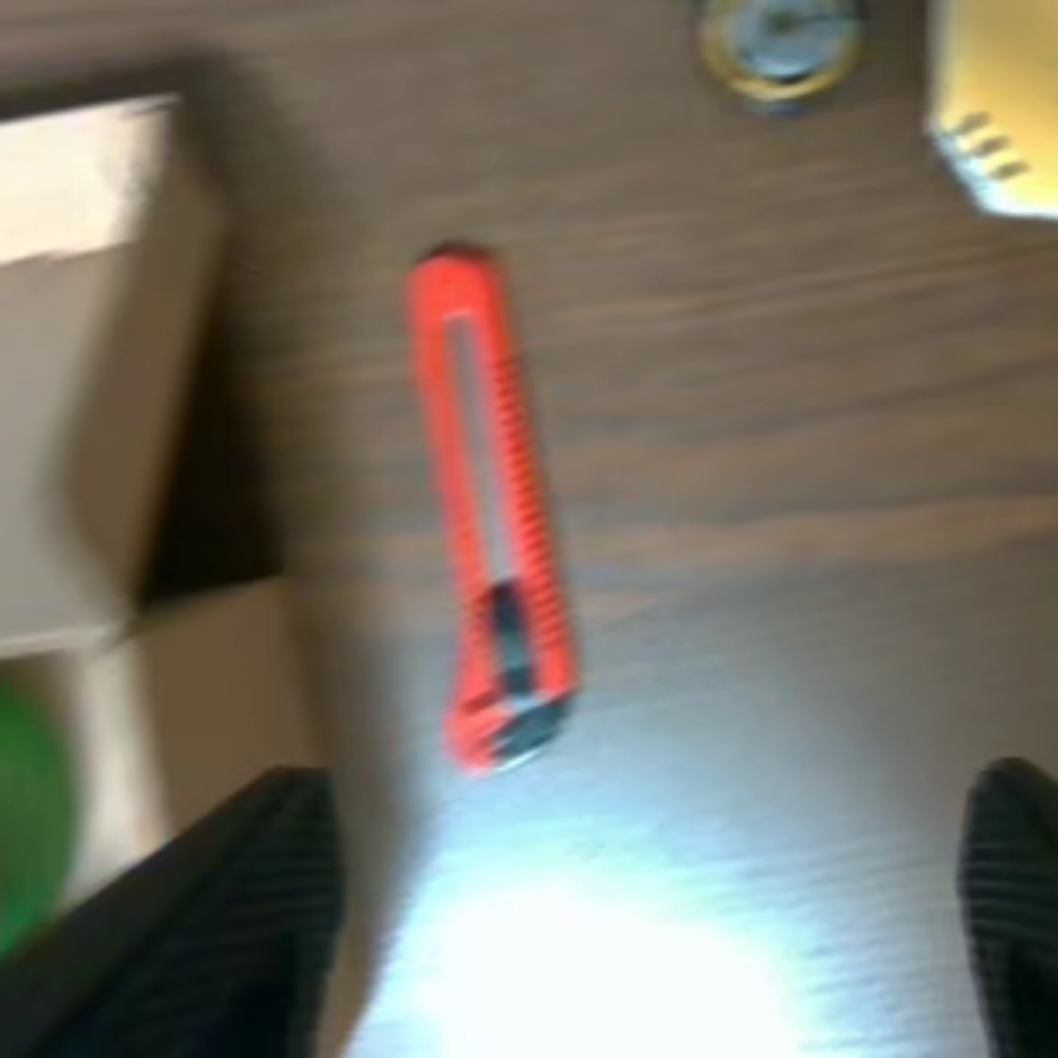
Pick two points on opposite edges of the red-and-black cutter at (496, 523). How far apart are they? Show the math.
True size ≈ 14.9 cm
Edge pixels: (473, 246), (516, 758)
Apparent size = sqrt((516 - 473)^2 + (758 - 246)^2) = 514 px
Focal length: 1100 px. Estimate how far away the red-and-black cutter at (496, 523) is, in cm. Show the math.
Depth = focal length * true size / apparent size = 1100 * 14.9 / 514 = 31.9 cm
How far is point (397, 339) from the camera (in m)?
0.324
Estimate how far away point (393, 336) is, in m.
0.324
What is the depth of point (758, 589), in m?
0.322
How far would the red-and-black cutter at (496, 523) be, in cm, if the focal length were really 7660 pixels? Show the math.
Depth = focal length * true size / apparent size = 7660 * 14.9 / 514 = 222.1 cm
